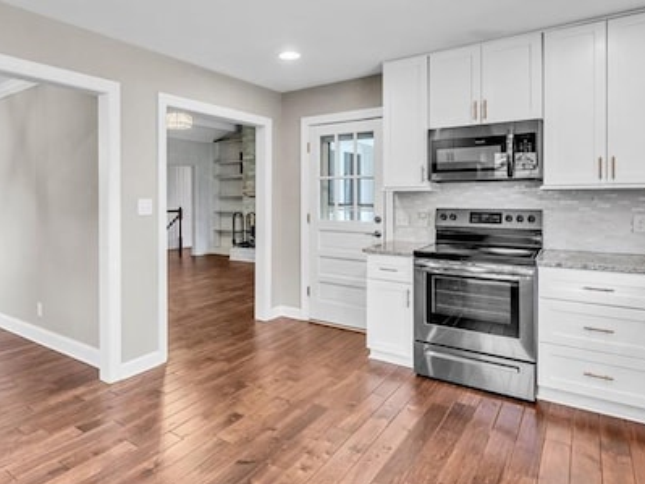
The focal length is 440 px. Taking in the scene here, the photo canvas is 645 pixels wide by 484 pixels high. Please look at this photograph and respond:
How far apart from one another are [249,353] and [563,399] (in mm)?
2264

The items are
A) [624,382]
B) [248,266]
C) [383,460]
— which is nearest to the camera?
[383,460]

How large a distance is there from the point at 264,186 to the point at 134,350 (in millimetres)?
2095

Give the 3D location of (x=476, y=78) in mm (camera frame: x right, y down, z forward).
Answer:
(1150, -1256, 3339)

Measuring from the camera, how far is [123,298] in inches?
125

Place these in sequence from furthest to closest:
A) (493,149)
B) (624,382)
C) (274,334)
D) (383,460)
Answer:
(274,334) → (493,149) → (624,382) → (383,460)

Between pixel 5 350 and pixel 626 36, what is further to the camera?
pixel 5 350

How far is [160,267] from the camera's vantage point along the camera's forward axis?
11.4 ft

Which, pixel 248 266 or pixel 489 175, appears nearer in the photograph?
pixel 489 175

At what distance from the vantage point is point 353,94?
429 cm

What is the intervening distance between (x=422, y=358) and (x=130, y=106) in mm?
2870

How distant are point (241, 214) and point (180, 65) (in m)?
6.28

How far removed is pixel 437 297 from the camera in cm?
333

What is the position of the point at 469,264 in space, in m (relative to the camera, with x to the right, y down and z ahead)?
(0.99, 0.14, 3.15)

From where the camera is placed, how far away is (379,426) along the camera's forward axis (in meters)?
2.70

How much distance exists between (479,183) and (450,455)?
2116 mm

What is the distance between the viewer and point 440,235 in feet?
12.8

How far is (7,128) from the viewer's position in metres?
4.03

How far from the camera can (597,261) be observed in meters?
2.93

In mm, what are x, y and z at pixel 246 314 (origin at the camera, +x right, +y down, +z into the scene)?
(-884, 799, 4965)

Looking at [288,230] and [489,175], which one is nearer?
[489,175]

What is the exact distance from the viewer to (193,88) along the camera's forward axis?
11.8 ft

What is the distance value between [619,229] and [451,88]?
153 centimetres
